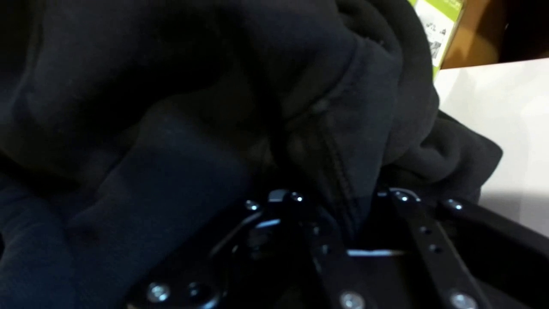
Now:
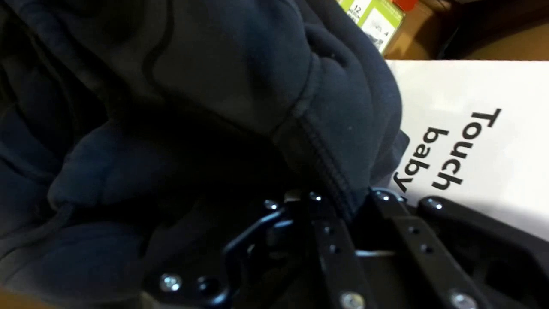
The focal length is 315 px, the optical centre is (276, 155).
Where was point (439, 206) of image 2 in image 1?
on the gripper
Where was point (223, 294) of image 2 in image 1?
on the gripper
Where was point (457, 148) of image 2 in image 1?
out of view
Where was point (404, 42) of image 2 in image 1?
[464, 40]
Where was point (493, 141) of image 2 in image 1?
out of view
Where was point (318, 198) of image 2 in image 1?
on the gripper
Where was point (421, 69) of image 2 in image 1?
[525, 74]
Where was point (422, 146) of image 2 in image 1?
out of view
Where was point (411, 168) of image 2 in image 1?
out of view
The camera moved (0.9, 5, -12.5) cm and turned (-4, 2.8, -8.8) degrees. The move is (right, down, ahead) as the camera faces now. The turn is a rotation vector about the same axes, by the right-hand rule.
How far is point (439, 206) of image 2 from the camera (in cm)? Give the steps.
Match in image 1: it moves with the camera, so can't triangulate
Estimated depth ≈ 12.2 cm
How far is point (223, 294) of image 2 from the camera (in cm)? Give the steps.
Match in image 1: it moves with the camera, so can't triangulate
Estimated depth ≈ 8.5 cm
